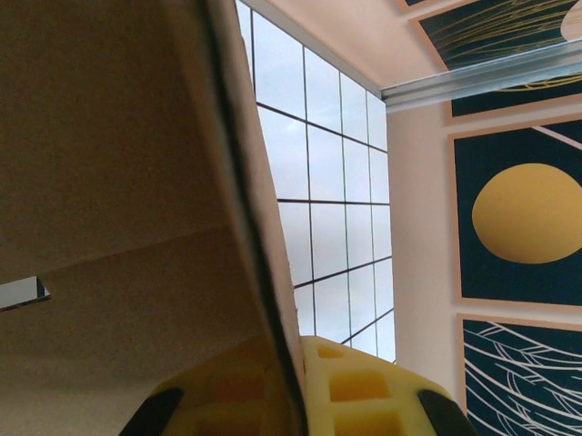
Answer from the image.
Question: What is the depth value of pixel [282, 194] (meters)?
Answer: 0.403 meters.

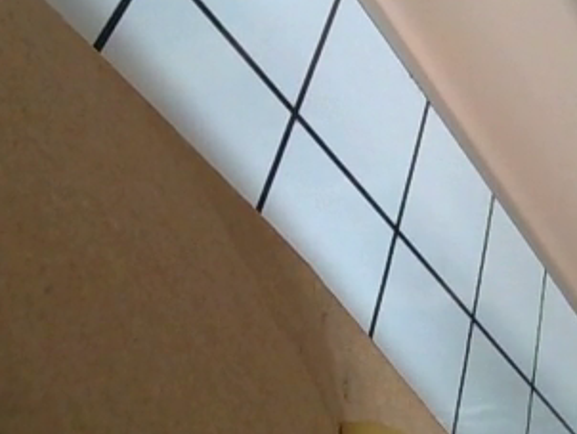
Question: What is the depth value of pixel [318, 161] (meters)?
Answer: 0.370 meters.

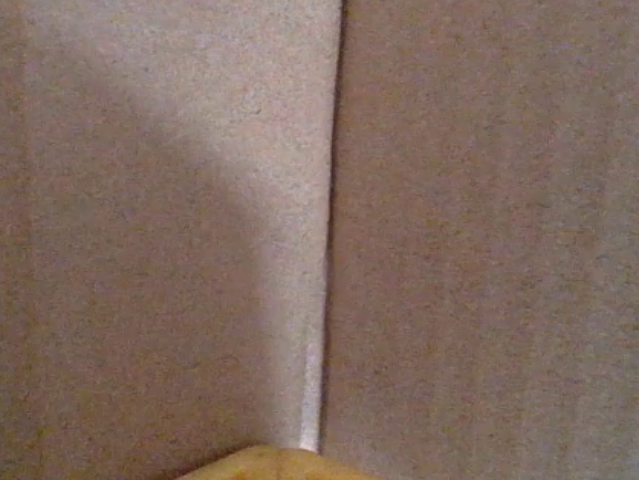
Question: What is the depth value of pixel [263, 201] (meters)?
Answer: 0.087 meters.

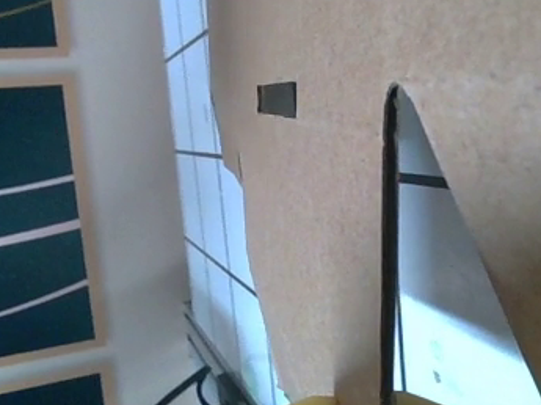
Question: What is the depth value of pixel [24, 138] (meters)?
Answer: 0.726 meters.

